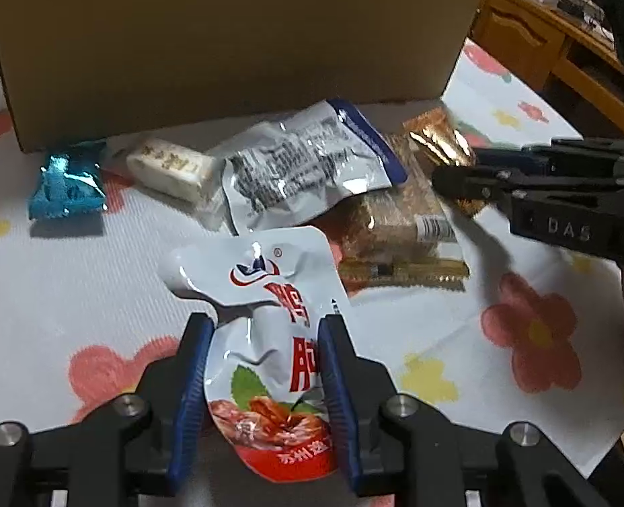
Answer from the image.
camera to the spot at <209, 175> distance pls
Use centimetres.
18.0 centimetres
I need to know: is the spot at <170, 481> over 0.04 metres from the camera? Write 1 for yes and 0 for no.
1
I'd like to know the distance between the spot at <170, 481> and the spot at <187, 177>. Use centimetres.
13.7 centimetres
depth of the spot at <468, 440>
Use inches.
3.0 inches
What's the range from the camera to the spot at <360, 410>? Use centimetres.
8.3 centimetres
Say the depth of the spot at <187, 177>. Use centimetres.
17.4 centimetres
